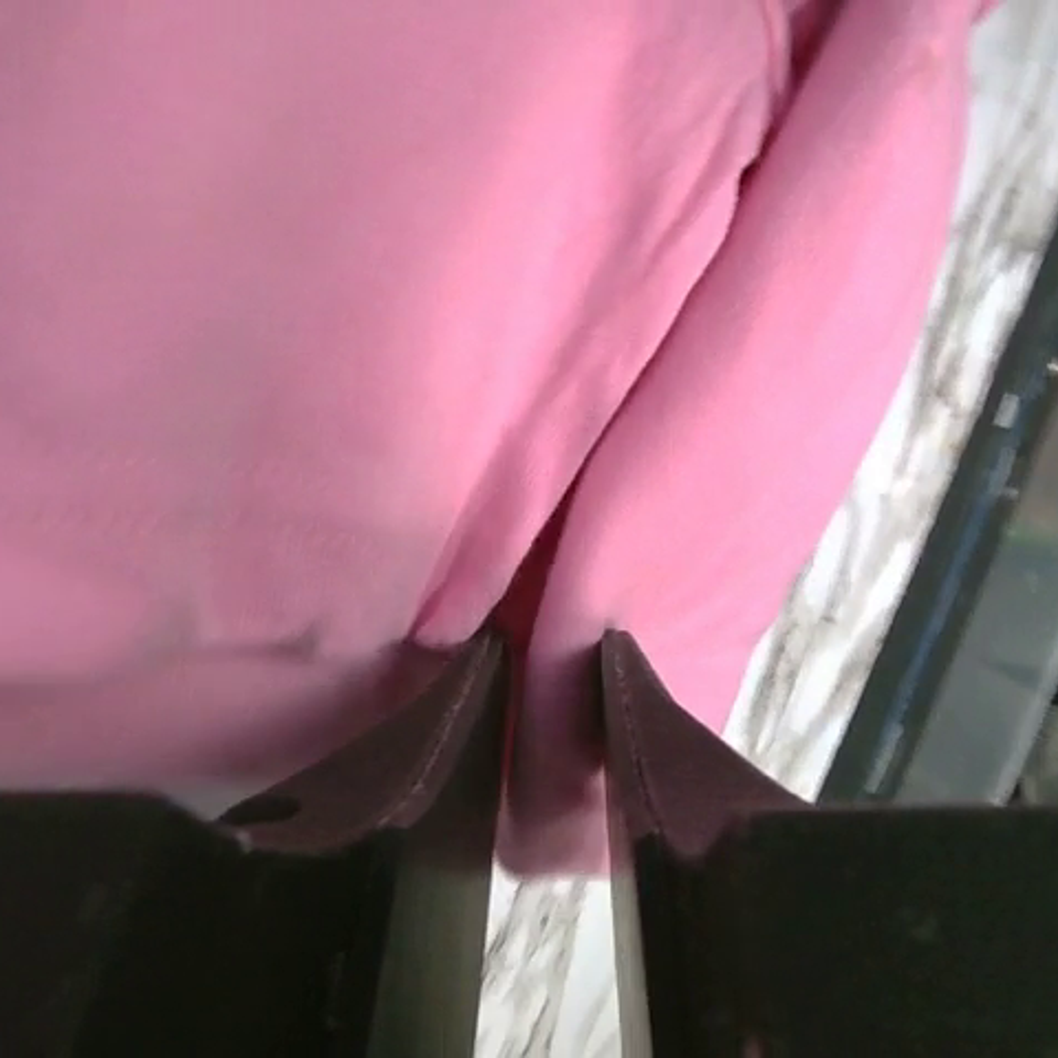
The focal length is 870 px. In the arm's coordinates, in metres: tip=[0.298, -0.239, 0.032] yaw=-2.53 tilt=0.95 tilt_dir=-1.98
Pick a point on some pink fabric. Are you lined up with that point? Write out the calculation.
Pink fabric: at (278, 303)
Spot straight below the gripper: (553, 648)
Offset right in the picture ≈ -0.036 m
Offset up in the picture ≈ 0.062 m
Picture right, in the arm's axes = (cos(yaw), sin(yaw)) = (cos(-2.53), sin(-2.53)) = (-0.819, -0.574)
Picture up, in the arm's axes = (-sin(yaw), cos(yaw)) = (0.574, -0.819)
Move = offset right · picture right + offset up · picture up = -0.036 · (-0.819, -0.574) + 0.062 · (0.574, -0.819) = (0.065, -0.030) m
New position = tip + move = (0.298, -0.239) + (0.065, -0.030) = (0.363, -0.269) m
Distance to move = √(0.065² + (-0.030)²) = 0.072 m
Lined up (within 0.02 m)? 0.072 ≥ 0.02, so no
